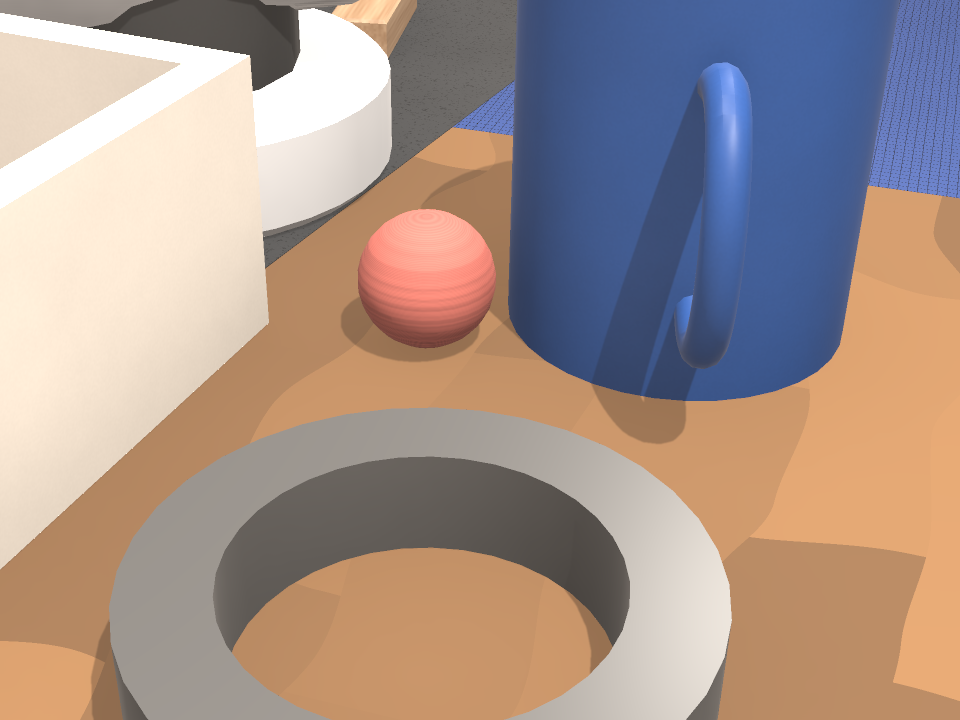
**Question:** The ball @ column 426, row 278 closer than 300 mm to the lens? Write 1 for yes and 0 for no.
**Answer:** 0

**Question:** what depth is the mug @ column 645, row 180 at
Tell me briefly.
**Answer:** About 330 mm.

**Question:** Can you tell me which is farther away, the surface at column 216, row 654 or the surface at column 25, row 347? Tell me briefly.
**Answer:** It would be the surface at column 25, row 347.

**Question:** Depth of the surface at column 336, row 451 from the viewer? Tell me briefly.
**Answer:** The depth is 297 mm.

**Question:** i need the depth for the surface at column 548, row 339
Tell me briefly.
**Answer:** Roughly 370 mm from the viewpoint.

**Question:** From the viewpoint of this shot, is the surface at column 396, row 127 under 300 mm away? Write 1 for yes and 0 for no.
**Answer:** 0

**Question:** how far is it the surface at column 396, row 127 to the mug @ column 645, row 180
Tell me briefly.
**Answer:** Close to 190 mm.

